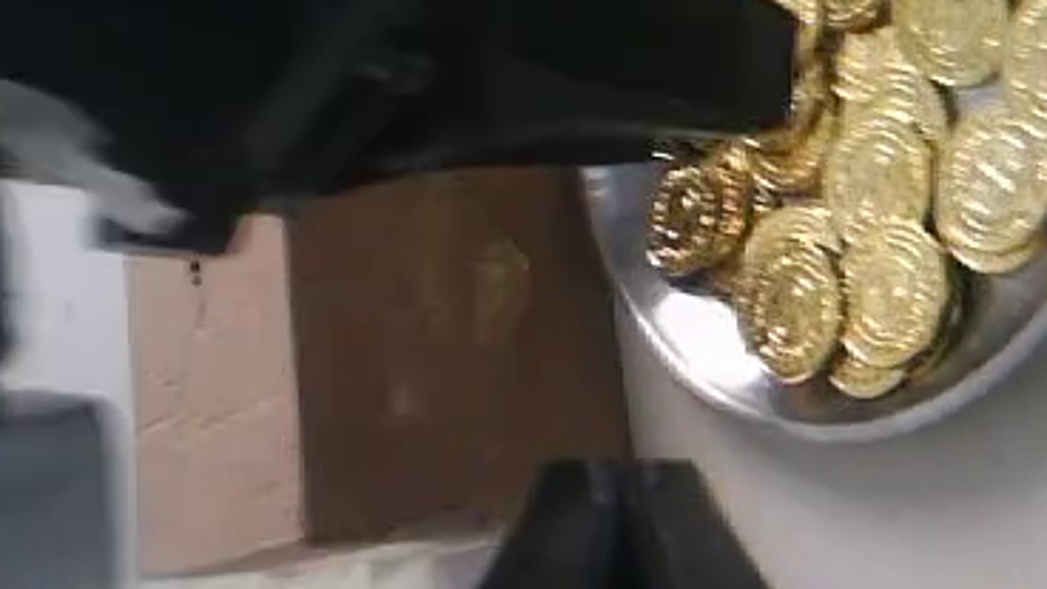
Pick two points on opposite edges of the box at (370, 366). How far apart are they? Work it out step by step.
Physical size ≈ 15.8 cm
Endpoints: (136, 401), (612, 331)
Apparent size = sqrt((612 - 136)^2 + (401 - 331)^2) = 481 px
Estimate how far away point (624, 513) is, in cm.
10.3
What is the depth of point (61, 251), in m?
0.771
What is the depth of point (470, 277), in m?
0.405
